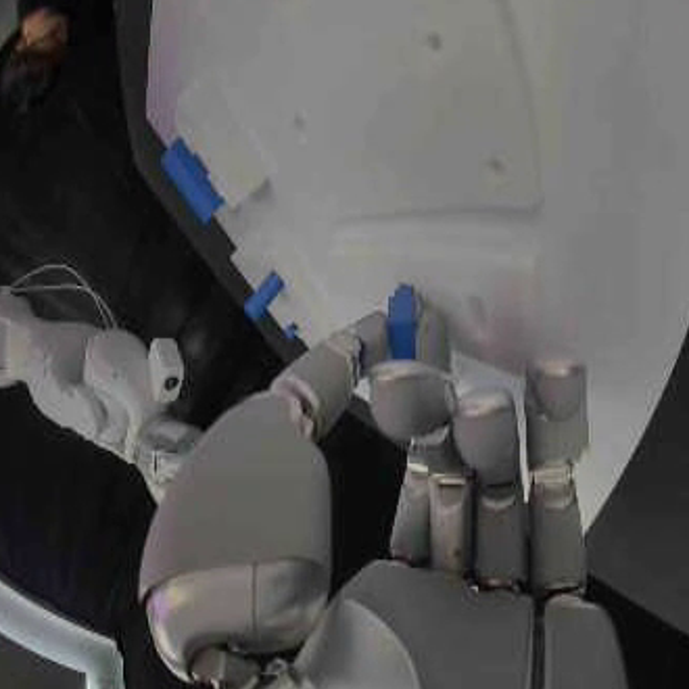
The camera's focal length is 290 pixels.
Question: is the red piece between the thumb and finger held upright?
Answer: It's blue, not red.

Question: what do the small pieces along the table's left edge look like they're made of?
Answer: Probably plastic

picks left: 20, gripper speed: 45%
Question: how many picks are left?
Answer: 20 picks

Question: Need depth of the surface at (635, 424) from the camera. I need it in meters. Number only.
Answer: 0.076

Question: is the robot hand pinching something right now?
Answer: Yes, it has a small piece between its thumb and finger.

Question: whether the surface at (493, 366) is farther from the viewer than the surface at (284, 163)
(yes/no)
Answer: no

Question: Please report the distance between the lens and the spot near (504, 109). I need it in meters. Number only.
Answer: 0.054

